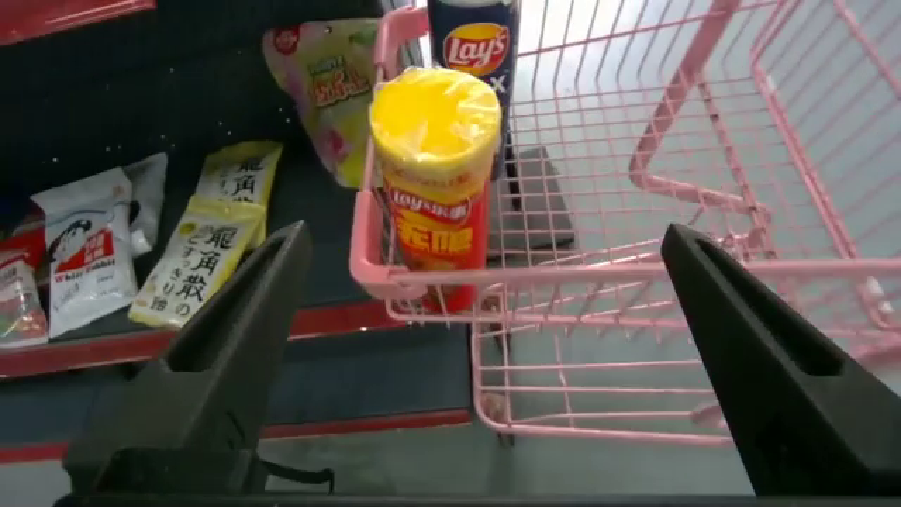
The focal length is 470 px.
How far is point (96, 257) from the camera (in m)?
0.629
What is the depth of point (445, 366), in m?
0.897
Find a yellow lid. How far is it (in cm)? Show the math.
Location: (437, 106)
Endpoints: (370, 120), (500, 120)
Size in the image = 500 - 370 = 130 px
Physical size ≈ 6.5 cm
Depth = focal length × physical size / size in the image = 470 × 6.5 / 130 = 23.5 cm
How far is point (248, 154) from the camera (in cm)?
69.5
